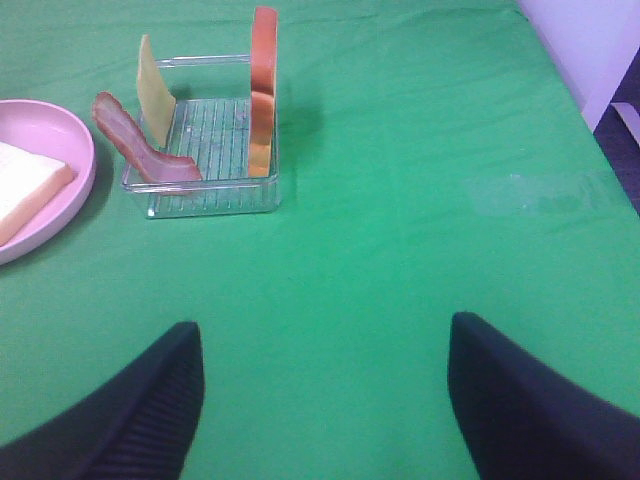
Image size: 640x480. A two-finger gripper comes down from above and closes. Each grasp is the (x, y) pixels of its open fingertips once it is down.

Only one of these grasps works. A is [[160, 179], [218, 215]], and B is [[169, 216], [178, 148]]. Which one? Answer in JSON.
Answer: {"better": "B", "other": "finger_hits_object"}

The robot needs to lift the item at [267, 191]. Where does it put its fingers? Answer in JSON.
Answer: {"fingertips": [[199, 216], [202, 152]]}

